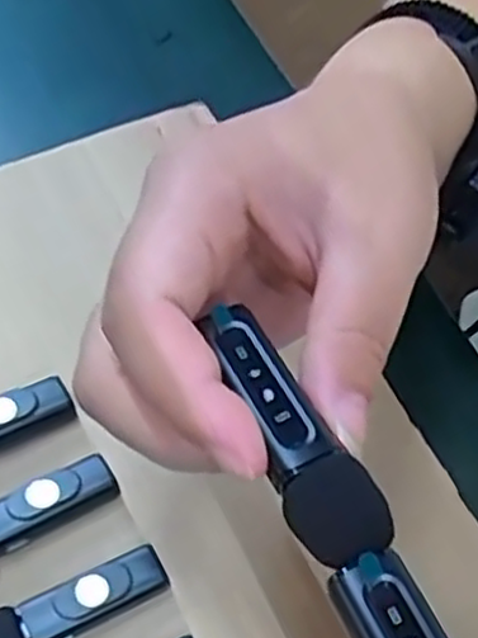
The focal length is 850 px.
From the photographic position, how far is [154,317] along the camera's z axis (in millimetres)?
177

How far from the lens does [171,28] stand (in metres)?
0.448

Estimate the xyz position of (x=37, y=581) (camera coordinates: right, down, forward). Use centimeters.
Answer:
(-6.4, 8.4, 26.5)

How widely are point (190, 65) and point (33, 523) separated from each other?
26.5 centimetres

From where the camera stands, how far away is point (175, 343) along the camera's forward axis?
0.579 feet

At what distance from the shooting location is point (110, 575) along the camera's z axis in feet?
0.835

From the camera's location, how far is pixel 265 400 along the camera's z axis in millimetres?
182

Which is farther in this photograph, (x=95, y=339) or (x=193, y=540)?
(x=193, y=540)

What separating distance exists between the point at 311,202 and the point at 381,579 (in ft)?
0.294

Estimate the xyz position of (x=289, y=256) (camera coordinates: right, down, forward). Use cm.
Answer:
(1.2, -1.4, 20.7)

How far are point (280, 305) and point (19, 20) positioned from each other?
0.274 meters

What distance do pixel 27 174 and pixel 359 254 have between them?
204 millimetres

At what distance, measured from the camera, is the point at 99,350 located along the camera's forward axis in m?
0.198

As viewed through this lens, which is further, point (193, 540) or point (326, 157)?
point (193, 540)

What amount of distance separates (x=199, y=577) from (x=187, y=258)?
11.4cm

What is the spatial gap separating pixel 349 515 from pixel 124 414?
58 millimetres

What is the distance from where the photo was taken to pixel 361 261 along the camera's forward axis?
0.195 m

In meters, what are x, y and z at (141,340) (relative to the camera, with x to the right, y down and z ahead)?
(-0.020, 0.005, 0.177)

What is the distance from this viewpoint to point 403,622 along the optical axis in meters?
0.153

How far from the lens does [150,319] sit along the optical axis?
0.177 metres
